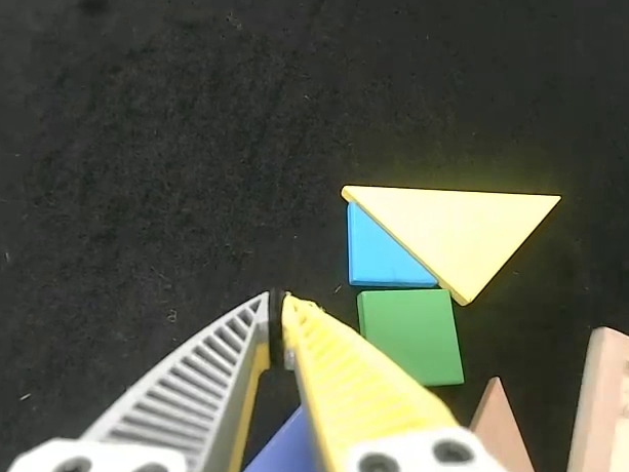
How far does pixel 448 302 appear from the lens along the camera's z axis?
0.598ft

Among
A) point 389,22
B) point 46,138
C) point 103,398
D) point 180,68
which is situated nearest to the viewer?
point 103,398

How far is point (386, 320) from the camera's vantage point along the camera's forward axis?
175mm

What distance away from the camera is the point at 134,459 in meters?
0.07

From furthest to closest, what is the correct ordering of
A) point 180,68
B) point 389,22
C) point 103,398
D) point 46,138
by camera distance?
point 389,22 > point 180,68 > point 46,138 > point 103,398

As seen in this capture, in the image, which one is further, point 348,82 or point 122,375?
point 348,82

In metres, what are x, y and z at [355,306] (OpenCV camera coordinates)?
(0.016, 0.028, 0.186)

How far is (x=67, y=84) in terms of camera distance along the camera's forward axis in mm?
205

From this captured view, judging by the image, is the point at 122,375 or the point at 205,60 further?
the point at 205,60

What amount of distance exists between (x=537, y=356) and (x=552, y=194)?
7.6 centimetres

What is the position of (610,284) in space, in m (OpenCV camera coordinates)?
(0.126, 0.021, 0.204)

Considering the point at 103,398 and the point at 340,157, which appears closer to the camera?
the point at 103,398

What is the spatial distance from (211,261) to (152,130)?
0.07 metres

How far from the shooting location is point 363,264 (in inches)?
7.26

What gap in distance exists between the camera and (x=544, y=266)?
203 mm

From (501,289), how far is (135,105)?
176mm

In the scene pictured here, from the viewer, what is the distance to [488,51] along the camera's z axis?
24.6cm

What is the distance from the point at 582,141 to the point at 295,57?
0.15 meters

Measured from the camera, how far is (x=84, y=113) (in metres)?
0.20

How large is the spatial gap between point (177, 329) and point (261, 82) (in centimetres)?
12.0

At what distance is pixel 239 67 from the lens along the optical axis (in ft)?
0.73

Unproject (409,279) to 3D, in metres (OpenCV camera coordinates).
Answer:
(0.037, 0.017, 0.185)

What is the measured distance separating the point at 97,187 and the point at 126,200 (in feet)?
0.04
